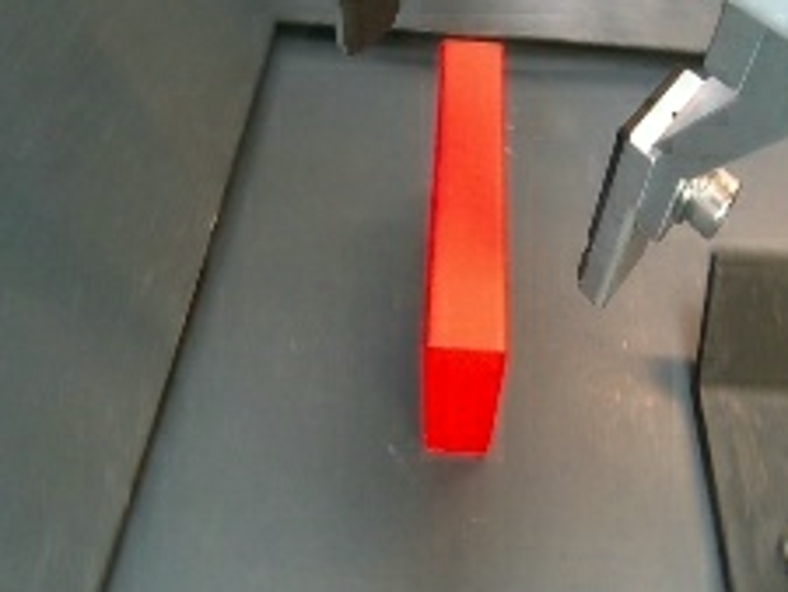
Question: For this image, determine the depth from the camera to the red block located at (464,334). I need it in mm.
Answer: The camera is 156 millimeters from the red block located at (464,334).

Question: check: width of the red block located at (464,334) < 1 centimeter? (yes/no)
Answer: no

